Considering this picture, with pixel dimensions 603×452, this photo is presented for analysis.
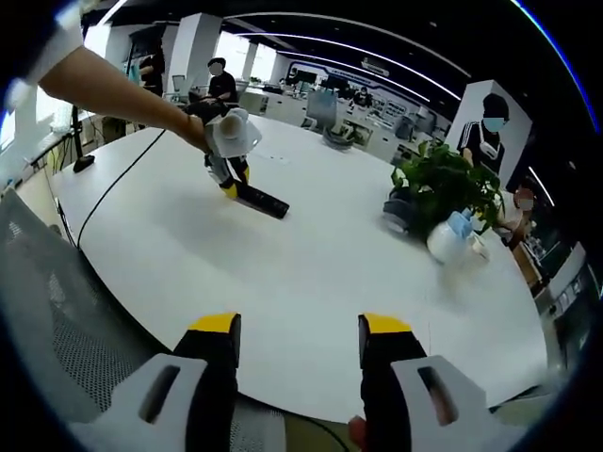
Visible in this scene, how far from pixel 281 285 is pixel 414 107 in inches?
206.49

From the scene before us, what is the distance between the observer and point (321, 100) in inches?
82.84

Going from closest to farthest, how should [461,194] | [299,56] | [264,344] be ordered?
[264,344], [461,194], [299,56]

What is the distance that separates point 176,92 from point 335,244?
3699 millimetres

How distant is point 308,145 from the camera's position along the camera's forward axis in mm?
867

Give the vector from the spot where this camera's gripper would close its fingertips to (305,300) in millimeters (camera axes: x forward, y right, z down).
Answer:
(162, -2, 58)

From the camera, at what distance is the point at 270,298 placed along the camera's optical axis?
0.277m

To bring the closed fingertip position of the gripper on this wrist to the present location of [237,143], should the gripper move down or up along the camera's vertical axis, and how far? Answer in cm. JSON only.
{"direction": "up", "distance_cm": 18.3}

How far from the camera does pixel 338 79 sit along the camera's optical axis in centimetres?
390.5

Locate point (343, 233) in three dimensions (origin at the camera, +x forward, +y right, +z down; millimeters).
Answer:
(441, 98, 14)

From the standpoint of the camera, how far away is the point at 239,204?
0.420 metres

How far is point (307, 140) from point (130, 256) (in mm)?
900

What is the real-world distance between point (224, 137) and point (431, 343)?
0.506 metres

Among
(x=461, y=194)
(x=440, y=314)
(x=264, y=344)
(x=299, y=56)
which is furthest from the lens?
(x=299, y=56)

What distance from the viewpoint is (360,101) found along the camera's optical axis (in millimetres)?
3975

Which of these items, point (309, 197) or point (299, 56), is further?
point (299, 56)

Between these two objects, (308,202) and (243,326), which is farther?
(308,202)

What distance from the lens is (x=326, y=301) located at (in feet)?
0.973

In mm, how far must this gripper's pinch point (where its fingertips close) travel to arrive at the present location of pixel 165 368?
102

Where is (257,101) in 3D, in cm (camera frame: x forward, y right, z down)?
(261.3, -65.8, -196.3)

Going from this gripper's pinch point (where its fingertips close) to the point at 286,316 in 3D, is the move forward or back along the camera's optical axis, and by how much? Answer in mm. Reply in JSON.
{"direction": "forward", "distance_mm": 134}

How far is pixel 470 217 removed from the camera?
0.381m

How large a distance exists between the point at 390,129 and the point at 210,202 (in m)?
3.048

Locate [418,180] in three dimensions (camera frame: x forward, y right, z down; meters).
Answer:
(0.494, 0.347, -0.135)

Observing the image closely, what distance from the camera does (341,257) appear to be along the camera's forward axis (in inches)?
14.96

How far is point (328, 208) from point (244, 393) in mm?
435

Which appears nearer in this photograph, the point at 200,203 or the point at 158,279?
the point at 158,279
